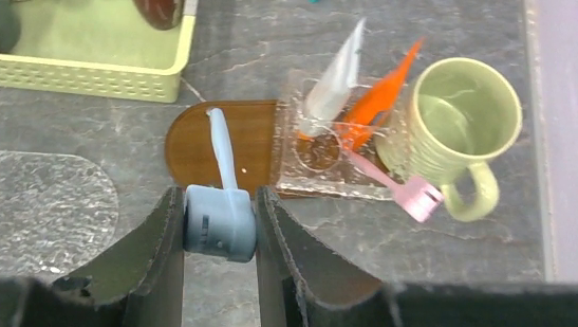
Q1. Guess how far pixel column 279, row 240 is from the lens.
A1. about 9.7 cm

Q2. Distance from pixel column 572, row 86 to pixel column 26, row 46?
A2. about 61.2 cm

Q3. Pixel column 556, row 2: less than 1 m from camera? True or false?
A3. true

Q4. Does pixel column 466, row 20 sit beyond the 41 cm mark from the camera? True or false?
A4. true

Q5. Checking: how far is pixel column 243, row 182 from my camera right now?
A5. about 43.4 cm

